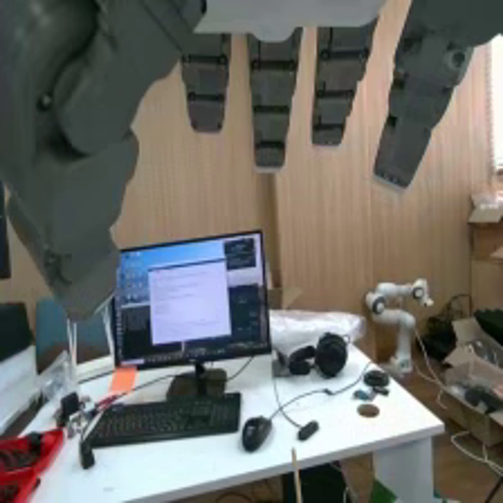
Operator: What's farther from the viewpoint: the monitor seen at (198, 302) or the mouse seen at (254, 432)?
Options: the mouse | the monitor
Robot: the monitor
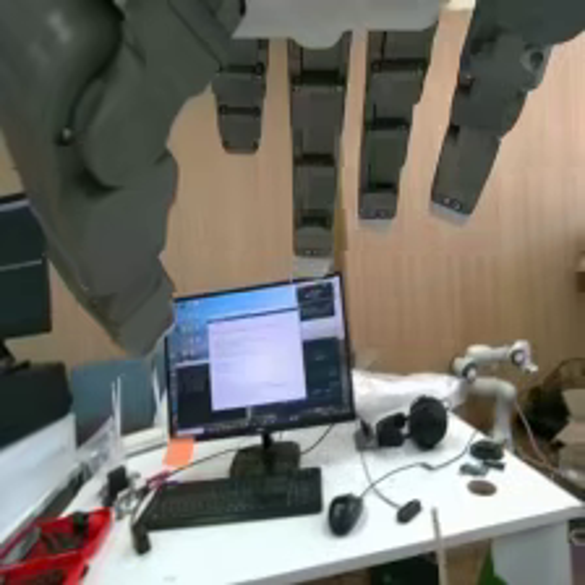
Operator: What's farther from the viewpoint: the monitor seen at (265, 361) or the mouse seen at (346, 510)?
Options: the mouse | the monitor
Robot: the monitor
